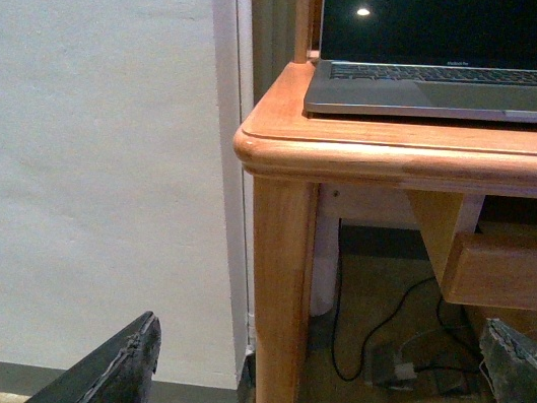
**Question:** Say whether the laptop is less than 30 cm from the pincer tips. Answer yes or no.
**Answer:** no

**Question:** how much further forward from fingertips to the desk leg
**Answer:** 18 cm

